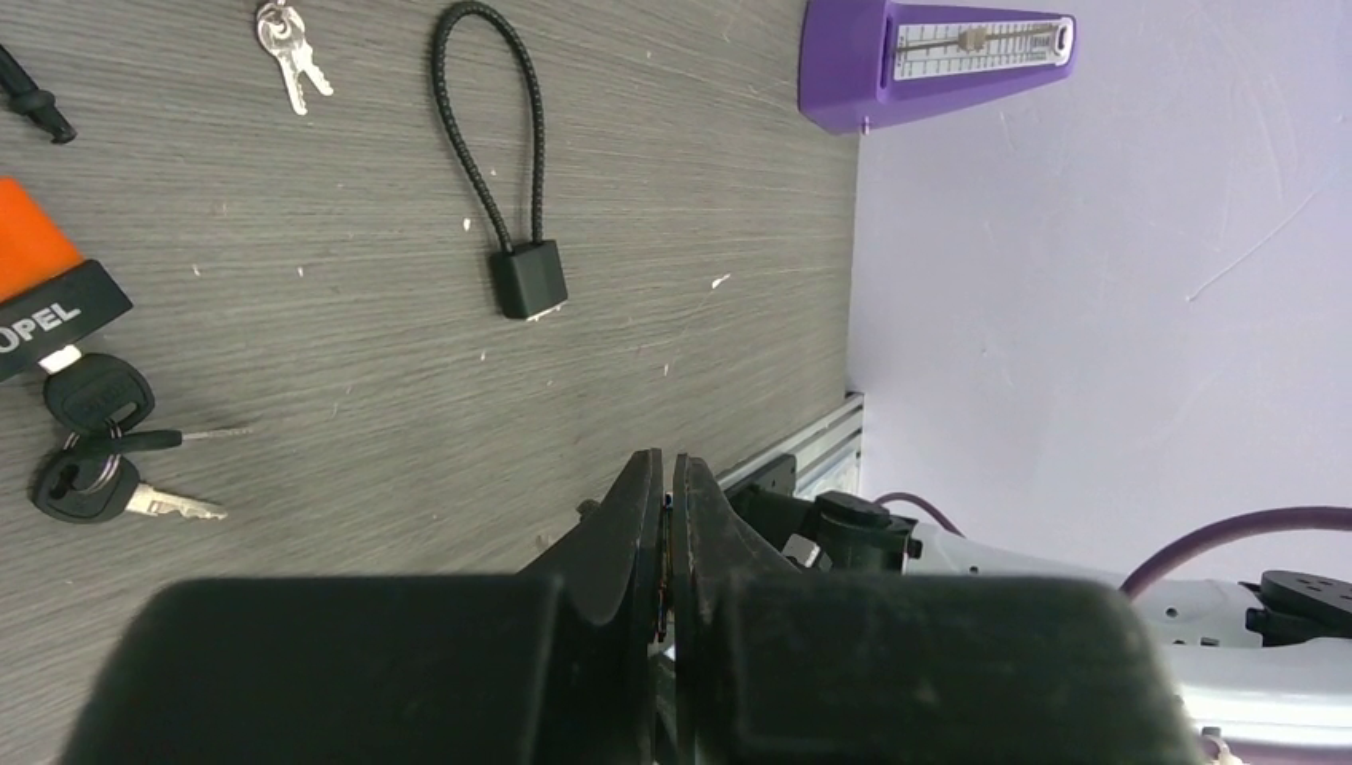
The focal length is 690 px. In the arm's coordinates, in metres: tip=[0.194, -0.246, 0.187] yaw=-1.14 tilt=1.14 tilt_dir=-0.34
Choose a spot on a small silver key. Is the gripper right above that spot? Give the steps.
Small silver key: pixel (152, 502)
Spot straight below the gripper: (248, 389)
Error right in the image: about -0.034 m
Error up in the image: about -0.031 m
Image right, in the arm's axes = (cos(yaw), sin(yaw)) = (cos(-1.14), sin(-1.14)) = (0.418, -0.909)
Image up, in the arm's axes = (-sin(yaw), cos(yaw)) = (0.909, 0.418)
Move = error right * image right + error up * image up = -0.034 * (0.418, -0.909) + (-0.031) * (0.909, 0.418) = (-0.042, 0.018) m
Target = tip + move = (0.194, -0.246) + (-0.042, 0.018) = (0.152, -0.228) m
Distance to move = sqrt((-0.042)^2 + 0.018^2) = 0.046 m
Lined up (within 0.02 m)? 0.046 >= 0.02, so no
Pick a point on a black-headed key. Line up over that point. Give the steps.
Black-headed key: pixel (96, 394)
Spot straight below the gripper: (248, 389)
Error right in the image: about -0.048 m
Error up in the image: about 0.008 m
Image right, in the arm's axes = (cos(yaw), sin(yaw)) = (cos(-1.14), sin(-1.14)) = (0.418, -0.909)
Image up, in the arm's axes = (-sin(yaw), cos(yaw)) = (0.909, 0.418)
Move = error right * image right + error up * image up = -0.048 * (0.418, -0.909) + 0.008 * (0.909, 0.418) = (-0.013, 0.047) m
Target = tip + move = (0.194, -0.246) + (-0.013, 0.047) = (0.181, -0.199) m
Distance to move = sqrt((-0.013)^2 + 0.047^2) = 0.049 m
Lined up already (within 0.02 m)? 0.049 >= 0.02, so no
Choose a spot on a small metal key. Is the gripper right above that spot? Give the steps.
Small metal key: pixel (284, 40)
Spot straight below the gripper: (248, 389)
Error right in the image: about 0.020 m
Error up in the image: about 0.122 m
Image right, in the arm's axes = (cos(yaw), sin(yaw)) = (cos(-1.14), sin(-1.14)) = (0.418, -0.909)
Image up, in the arm's axes = (-sin(yaw), cos(yaw)) = (0.909, 0.418)
Move = error right * image right + error up * image up = 0.020 * (0.418, -0.909) + 0.122 * (0.909, 0.418) = (0.119, 0.033) m
Target = tip + move = (0.194, -0.246) + (0.119, 0.033) = (0.313, -0.213) m
Distance to move = sqrt(0.119^2 + 0.033^2) = 0.123 m
Lined up (within 0.02 m)? 0.123 >= 0.02, so no
